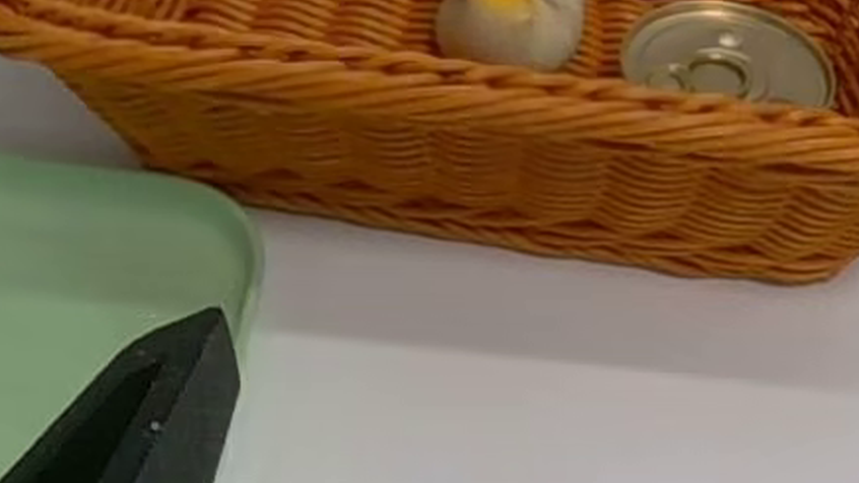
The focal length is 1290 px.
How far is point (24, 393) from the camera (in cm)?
34.1
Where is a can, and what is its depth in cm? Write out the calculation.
Pixel: (716, 48)
Edge pixels: (630, 35), (829, 62)
Size in pixels = √((829 - 630)² + (62 - 35)²) = 201 px
True size ≈ 6.4 cm
Depth = focal length · true size / size in pixels = 1290 · 6.4 / 201 = 41.1 cm
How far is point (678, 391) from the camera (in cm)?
38.1
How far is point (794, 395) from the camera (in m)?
0.39
